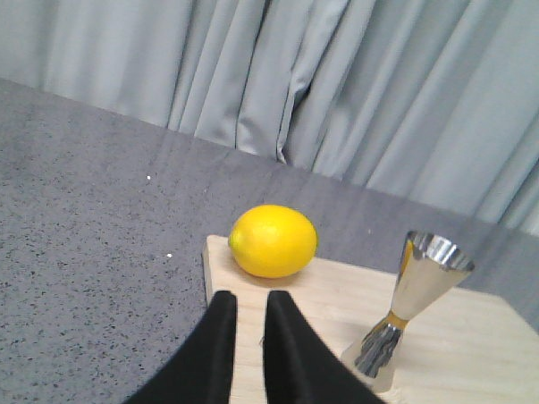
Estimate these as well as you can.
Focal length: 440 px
(1) How far is the jigger from the end effector fingertips? Report lengths in centimeters. Just the number.
Solution: 20.1
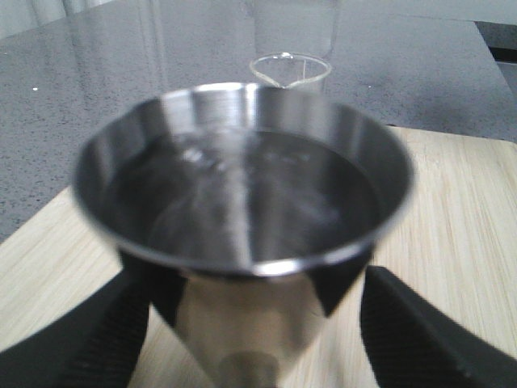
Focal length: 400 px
(2) How far is the jigger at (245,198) from the end effector fingertips? Report lengths in centimeters. Just the number.
Solution: 3.0
